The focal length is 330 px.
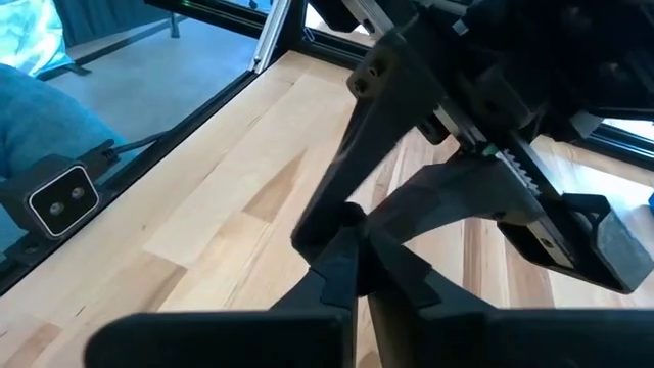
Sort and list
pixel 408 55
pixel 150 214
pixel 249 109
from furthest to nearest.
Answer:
pixel 249 109
pixel 150 214
pixel 408 55

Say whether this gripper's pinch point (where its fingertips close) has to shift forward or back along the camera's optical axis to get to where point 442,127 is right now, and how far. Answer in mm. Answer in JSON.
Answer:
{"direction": "forward", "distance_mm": 41}

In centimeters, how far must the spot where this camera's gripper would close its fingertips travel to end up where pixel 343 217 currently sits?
1.7

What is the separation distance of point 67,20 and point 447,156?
2227 mm

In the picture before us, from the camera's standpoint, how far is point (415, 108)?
0.375 feet

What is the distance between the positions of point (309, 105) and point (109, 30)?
86.93 inches

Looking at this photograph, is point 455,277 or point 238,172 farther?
point 238,172

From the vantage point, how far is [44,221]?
0.765 feet

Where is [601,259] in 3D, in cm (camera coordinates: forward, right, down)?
(12.2, 9.9, 2.8)

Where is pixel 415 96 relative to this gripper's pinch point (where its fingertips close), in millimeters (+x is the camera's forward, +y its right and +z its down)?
(3, 17, -48)

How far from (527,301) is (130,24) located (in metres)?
2.606

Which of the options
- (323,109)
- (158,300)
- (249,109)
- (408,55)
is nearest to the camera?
(408,55)

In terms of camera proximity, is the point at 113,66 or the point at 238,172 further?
the point at 113,66

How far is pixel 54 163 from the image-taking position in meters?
0.244

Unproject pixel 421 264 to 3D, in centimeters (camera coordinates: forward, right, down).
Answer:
(7.7, 2.0, 1.8)

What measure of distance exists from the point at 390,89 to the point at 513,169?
61 millimetres

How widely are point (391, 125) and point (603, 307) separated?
334 mm

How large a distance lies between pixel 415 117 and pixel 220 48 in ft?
7.852

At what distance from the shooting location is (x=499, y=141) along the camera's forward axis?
0.425ft

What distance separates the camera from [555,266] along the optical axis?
0.153 metres

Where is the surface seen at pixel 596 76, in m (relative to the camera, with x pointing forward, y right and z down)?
(0.102, 0.081, -0.033)

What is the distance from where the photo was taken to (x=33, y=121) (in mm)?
373

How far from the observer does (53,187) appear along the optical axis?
0.767ft

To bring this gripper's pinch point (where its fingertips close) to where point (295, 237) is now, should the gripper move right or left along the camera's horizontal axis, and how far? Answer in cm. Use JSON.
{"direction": "left", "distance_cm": 2.5}

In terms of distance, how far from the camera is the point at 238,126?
398mm

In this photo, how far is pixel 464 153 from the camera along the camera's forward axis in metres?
0.134
